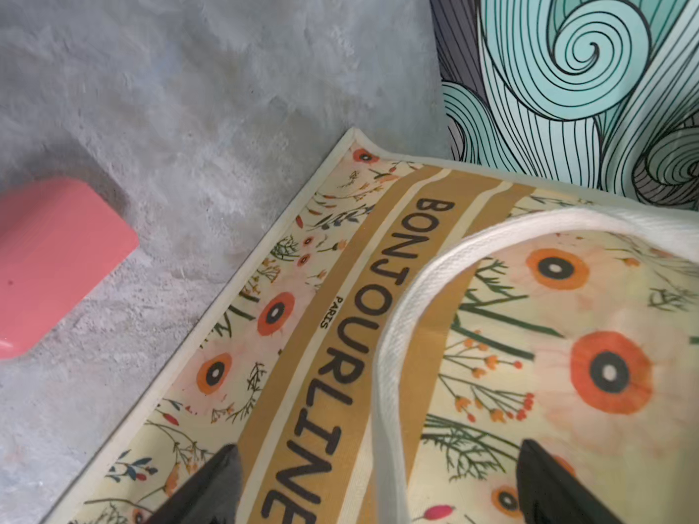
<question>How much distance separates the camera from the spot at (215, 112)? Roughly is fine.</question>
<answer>24 centimeters.</answer>
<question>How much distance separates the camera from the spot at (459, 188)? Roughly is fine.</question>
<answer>24 centimeters.</answer>
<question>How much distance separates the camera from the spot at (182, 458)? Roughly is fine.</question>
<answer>21 centimeters.</answer>
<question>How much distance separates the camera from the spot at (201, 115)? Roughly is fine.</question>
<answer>23 centimeters.</answer>
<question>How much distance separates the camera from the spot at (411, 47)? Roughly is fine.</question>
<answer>41 centimeters.</answer>
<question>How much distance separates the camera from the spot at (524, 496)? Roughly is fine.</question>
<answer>9 centimeters.</answer>
